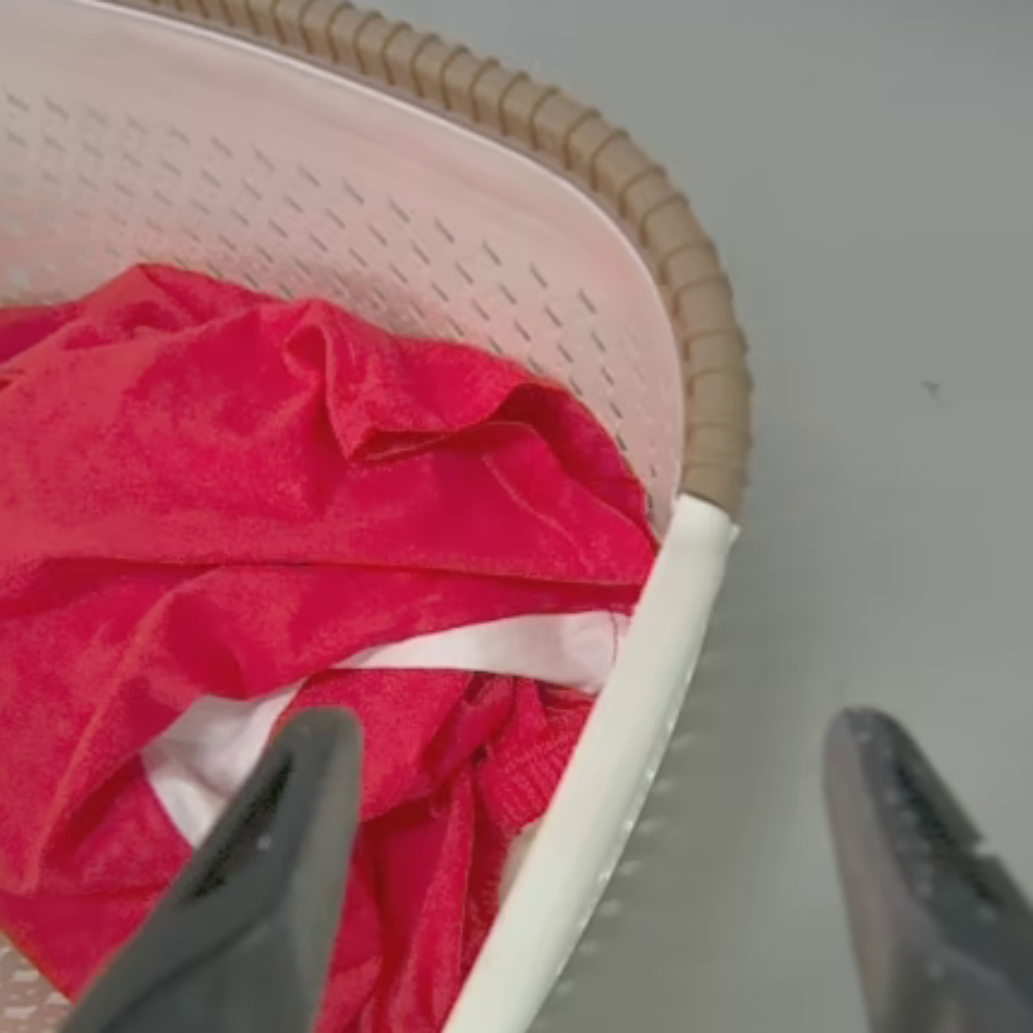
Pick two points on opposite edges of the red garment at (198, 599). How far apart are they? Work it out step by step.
True size ≈ 18.9 cm
Edge pixels: (38, 966), (327, 305)
Apparent size = √((327 - 38)² + (966 - 305)²) = 721 px
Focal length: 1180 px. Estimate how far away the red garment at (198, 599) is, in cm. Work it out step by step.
Distance from the camera = focal length · true size / apparent size = 1180 · 18.9 / 721 = 30.9 cm
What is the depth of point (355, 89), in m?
0.239
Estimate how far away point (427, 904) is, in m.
0.302
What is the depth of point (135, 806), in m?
0.305
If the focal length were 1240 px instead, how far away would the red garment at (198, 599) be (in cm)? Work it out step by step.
Distance from the camera = focal length · true size / apparent size = 1240 · 18.9 / 721 = 32.5 cm
